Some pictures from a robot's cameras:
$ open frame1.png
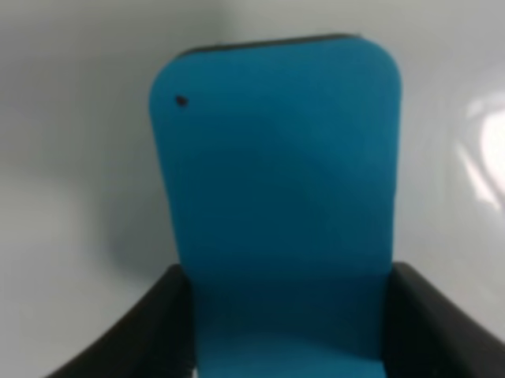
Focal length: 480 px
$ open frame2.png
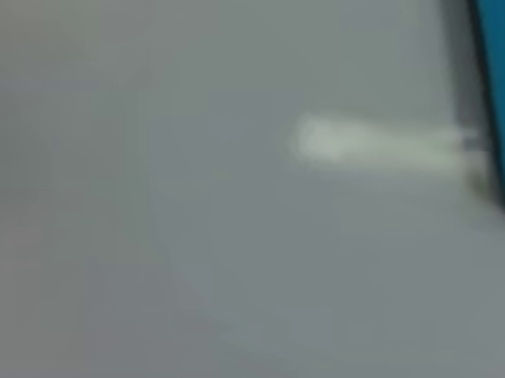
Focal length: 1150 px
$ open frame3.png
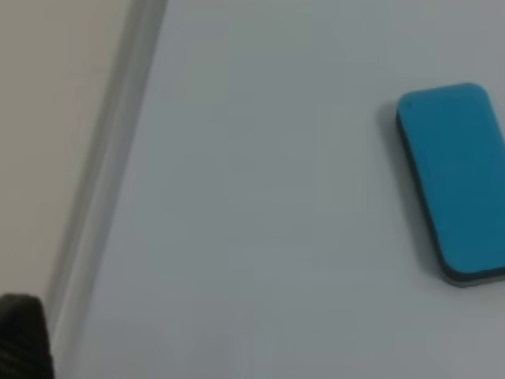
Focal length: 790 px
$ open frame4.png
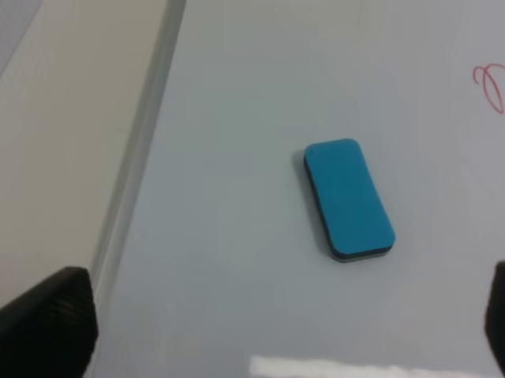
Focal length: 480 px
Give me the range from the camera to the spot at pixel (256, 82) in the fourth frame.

48.1 cm

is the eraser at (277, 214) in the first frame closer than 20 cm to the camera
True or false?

true

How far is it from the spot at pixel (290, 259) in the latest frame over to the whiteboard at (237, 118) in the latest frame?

15.0 cm

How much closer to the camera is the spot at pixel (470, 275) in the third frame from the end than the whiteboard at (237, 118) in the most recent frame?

12.7 cm

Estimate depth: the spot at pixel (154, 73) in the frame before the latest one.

46.2 cm

